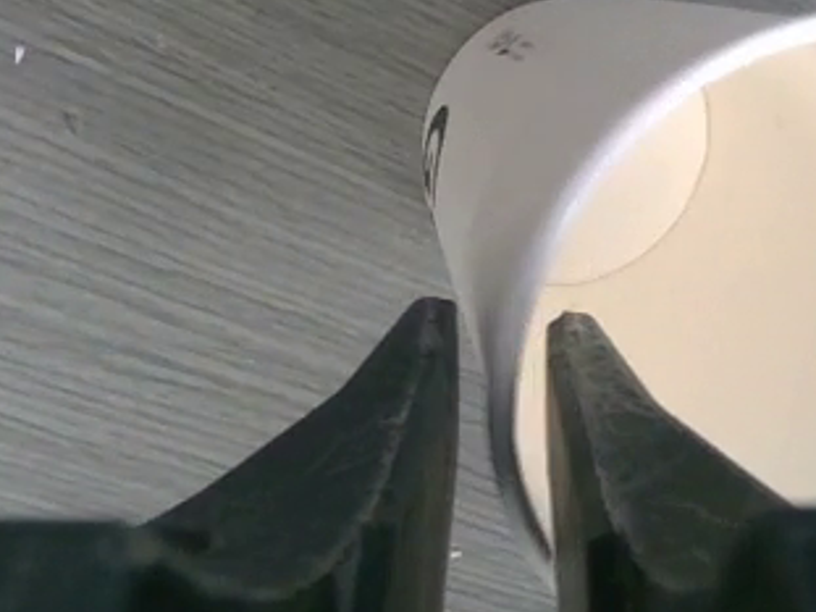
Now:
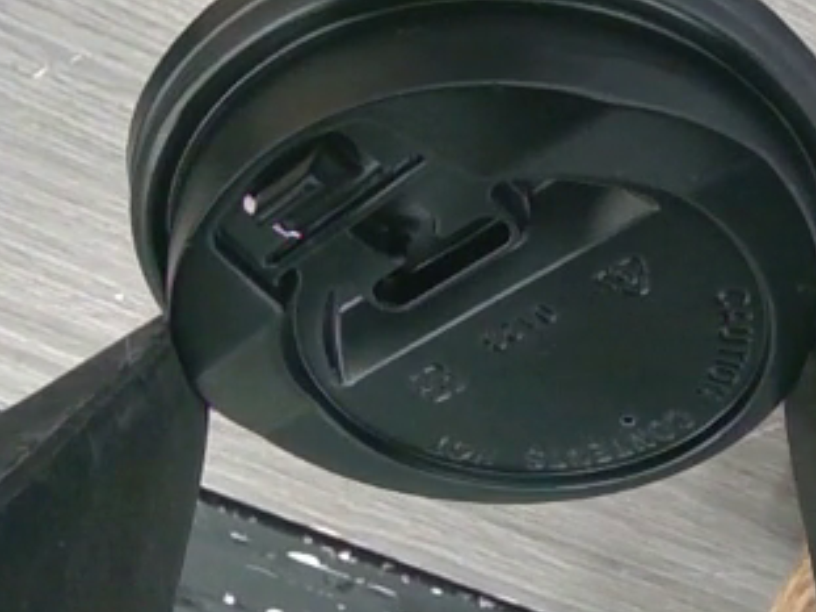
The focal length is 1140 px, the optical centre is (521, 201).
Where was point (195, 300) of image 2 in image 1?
moved
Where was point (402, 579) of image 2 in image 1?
out of view
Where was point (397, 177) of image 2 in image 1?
moved
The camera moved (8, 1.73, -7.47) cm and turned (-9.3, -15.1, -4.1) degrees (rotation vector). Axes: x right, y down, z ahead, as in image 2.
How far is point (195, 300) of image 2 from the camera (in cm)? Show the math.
Match in image 1: it moved, so can't triangulate
Depth by eye ≈ 11.9 cm
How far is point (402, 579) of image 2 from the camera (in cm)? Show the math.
Match in image 1: out of view, so can't triangulate
Depth by eye ≈ 39.9 cm
